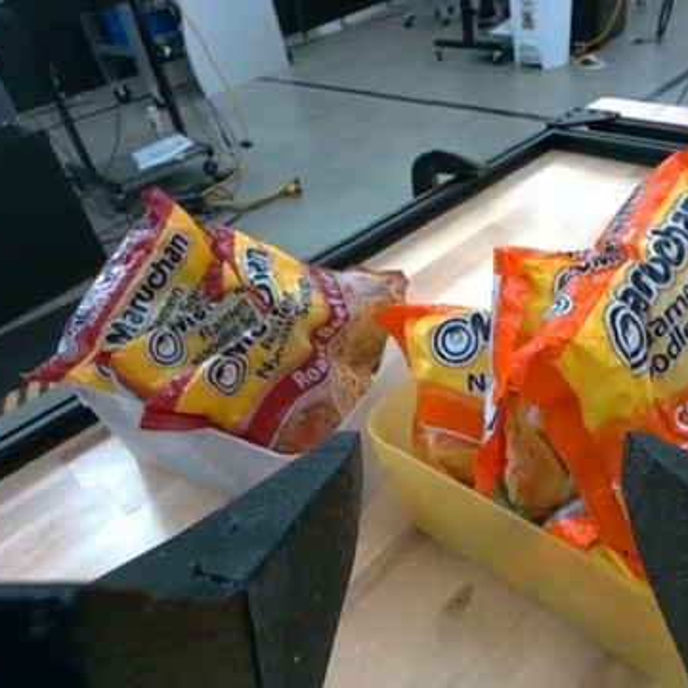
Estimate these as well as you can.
(1) If this photo were flipped horizontally, left to right, would the orange packets @ <623, 364> be on the right or left side of the red packets @ <213, 325>?
(A) left
(B) right
Solution: A
(2) Is a leftward move in the image the correct choice for getting from the orange packets @ <623, 364> to the red packets @ <213, 325>?
(A) yes
(B) no
Solution: A
(3) Laying a cloth over one half of the frame, right or left, which half leaves the part of the yellow tray @ <490, 557> covered?
(A) right
(B) left
Solution: A
